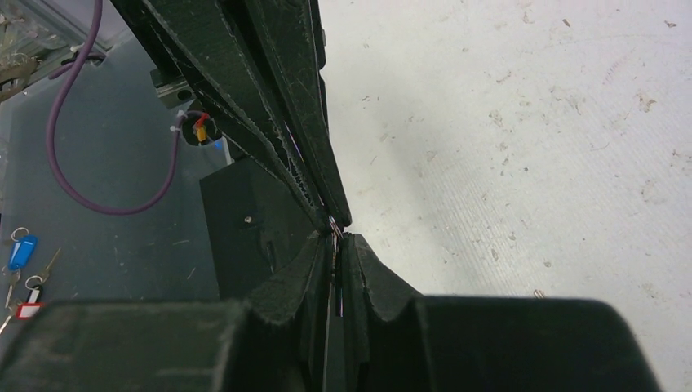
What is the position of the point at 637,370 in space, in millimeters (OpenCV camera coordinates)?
(25, 15, 30)

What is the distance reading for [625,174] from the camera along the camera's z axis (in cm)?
32.2

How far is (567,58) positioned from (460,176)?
0.18m

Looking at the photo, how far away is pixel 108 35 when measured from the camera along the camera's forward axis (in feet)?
2.11

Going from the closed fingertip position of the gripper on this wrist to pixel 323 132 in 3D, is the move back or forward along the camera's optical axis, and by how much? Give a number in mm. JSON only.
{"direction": "back", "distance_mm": 30}

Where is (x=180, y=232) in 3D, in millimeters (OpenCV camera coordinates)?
(-208, 47, 452)

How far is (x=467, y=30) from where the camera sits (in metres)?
0.43

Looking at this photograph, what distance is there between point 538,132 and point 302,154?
0.32 metres

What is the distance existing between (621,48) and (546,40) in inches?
2.80

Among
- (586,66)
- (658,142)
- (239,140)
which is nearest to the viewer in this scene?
(239,140)

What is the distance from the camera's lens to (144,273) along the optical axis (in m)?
0.45

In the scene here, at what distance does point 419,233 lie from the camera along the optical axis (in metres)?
0.36

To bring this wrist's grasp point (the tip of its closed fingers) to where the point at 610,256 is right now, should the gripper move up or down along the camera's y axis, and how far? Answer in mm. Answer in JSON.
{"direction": "down", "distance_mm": 34}

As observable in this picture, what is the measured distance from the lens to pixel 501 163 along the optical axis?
1.180ft

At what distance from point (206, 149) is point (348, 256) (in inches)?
16.92

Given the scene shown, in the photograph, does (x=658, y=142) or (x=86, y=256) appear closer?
(x=658, y=142)

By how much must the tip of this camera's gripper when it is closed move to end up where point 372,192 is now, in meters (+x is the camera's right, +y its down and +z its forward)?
(0.035, -0.022, 0.242)

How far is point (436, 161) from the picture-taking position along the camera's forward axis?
1.251 ft

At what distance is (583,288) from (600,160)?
123mm

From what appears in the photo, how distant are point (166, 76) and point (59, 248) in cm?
50.8

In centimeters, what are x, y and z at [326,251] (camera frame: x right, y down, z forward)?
(-0.6, 1.9, 12.2)

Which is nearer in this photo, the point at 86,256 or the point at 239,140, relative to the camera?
the point at 239,140

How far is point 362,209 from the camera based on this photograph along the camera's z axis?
15.29 inches

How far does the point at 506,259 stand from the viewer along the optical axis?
0.33 m

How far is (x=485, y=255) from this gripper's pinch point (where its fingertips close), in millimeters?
234

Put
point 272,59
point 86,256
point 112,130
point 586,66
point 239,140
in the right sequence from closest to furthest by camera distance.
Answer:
point 272,59 → point 239,140 → point 586,66 → point 86,256 → point 112,130

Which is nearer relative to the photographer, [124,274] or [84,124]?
[124,274]
